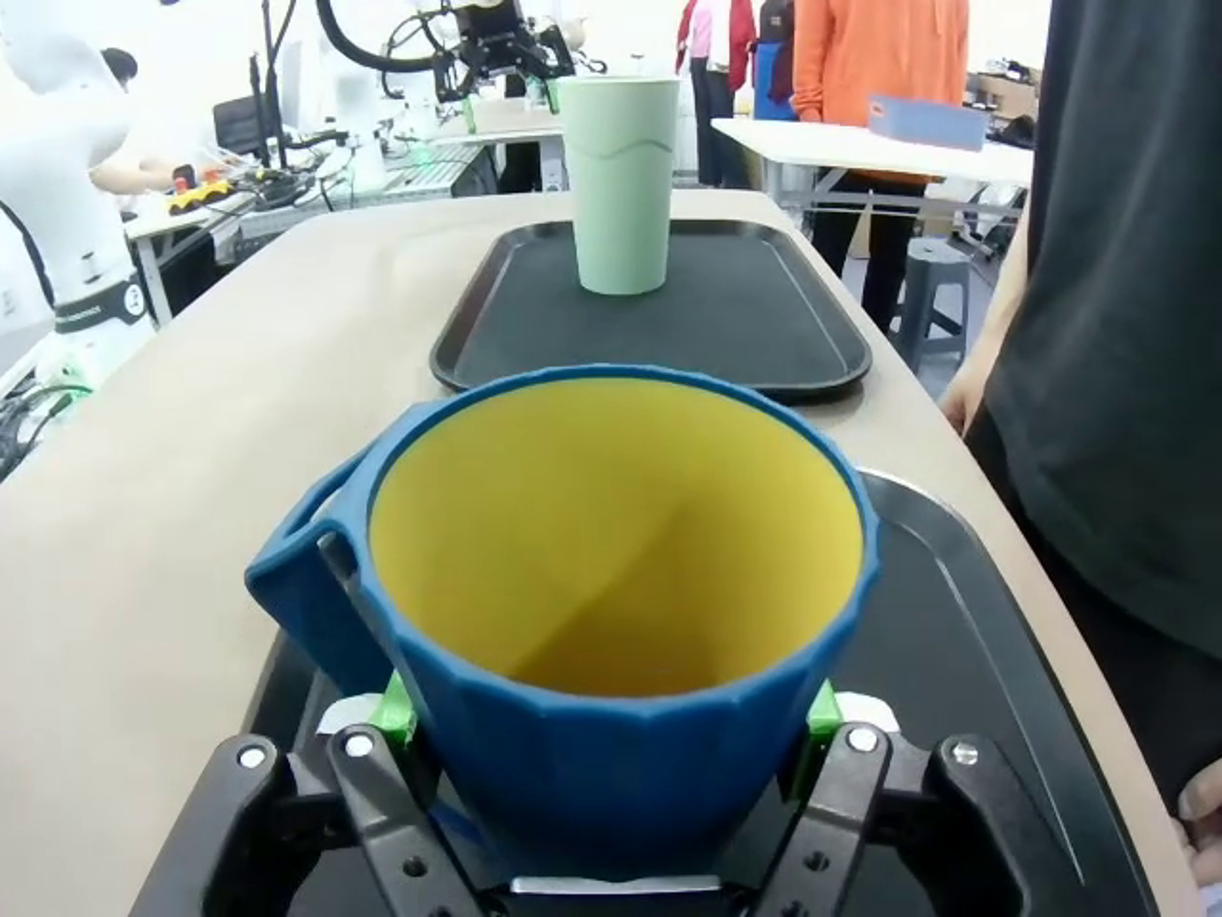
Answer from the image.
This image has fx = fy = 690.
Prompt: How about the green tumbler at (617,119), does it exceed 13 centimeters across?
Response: nope

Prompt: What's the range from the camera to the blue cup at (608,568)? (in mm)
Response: 149 millimeters

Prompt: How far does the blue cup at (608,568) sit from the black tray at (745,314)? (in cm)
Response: 35.4 centimeters

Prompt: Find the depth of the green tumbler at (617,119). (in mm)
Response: 417 millimeters

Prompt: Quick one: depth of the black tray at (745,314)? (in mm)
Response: 464 millimeters

